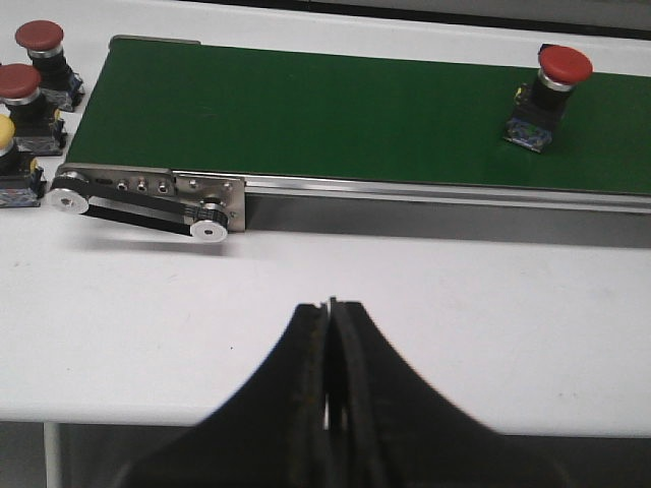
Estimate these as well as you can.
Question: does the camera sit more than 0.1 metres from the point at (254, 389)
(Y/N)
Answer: N

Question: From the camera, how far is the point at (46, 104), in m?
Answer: 0.423 metres

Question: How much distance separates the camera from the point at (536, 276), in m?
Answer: 0.418 metres

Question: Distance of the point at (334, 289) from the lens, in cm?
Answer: 39.5 centimetres

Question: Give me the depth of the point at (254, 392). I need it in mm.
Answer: 78 millimetres

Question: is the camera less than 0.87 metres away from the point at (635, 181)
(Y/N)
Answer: Y

